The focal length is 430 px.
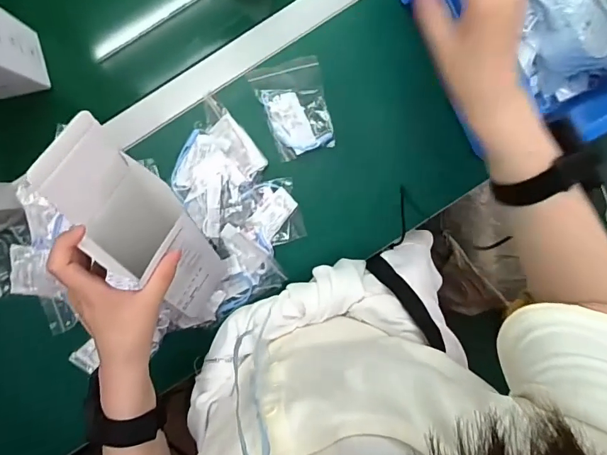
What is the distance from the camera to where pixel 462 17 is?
296mm

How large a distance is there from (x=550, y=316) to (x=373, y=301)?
0.186m

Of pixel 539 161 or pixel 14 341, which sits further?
pixel 14 341

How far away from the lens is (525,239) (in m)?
0.403

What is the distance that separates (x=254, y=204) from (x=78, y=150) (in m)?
0.269

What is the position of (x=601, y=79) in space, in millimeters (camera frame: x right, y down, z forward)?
(407, -203, 594)

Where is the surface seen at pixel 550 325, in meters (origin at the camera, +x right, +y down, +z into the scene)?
(0.159, 0.063, 0.280)

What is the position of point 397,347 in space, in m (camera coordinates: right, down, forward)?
(0.080, 0.104, 0.373)

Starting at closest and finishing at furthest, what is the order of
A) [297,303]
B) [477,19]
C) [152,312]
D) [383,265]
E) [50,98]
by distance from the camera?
[477,19]
[152,312]
[297,303]
[383,265]
[50,98]

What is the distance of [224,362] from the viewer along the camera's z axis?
46.0 centimetres

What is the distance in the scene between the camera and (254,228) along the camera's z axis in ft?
1.859

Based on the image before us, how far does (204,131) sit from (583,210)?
0.426 m

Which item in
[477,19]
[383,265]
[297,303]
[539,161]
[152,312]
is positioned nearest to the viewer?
[477,19]

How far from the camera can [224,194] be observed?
56.1cm

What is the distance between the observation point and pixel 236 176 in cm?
56.5

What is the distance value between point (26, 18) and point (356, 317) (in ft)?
2.232

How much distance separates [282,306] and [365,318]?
0.086m

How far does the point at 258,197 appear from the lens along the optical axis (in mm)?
577

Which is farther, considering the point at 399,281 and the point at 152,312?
the point at 399,281

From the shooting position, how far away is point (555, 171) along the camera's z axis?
332 millimetres

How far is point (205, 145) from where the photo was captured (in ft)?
1.817

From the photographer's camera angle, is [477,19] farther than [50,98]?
No

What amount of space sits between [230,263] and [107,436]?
246 millimetres
